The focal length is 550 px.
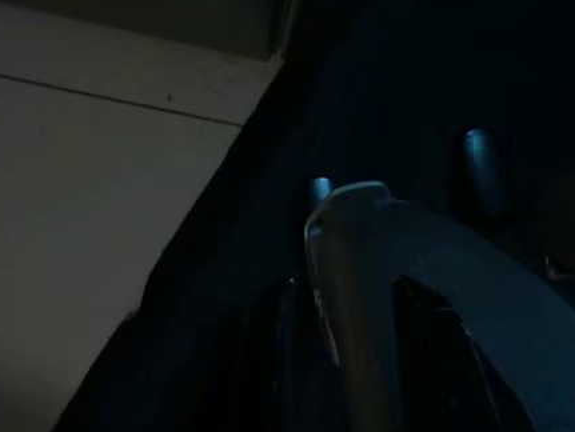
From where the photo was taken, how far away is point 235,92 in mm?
815

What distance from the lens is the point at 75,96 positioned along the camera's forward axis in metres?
0.802

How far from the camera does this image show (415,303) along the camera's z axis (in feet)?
0.321

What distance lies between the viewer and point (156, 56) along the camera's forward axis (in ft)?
2.661

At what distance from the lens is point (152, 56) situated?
0.811 m

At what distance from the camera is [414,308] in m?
0.097

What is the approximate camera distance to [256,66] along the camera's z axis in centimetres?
81.0

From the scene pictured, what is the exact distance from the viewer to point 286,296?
10.2 cm

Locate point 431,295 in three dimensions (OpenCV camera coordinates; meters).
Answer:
(0.027, 0.015, 0.100)

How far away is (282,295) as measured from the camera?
0.100 meters

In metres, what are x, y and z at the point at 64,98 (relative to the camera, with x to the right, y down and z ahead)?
(-0.320, -0.170, 0.799)
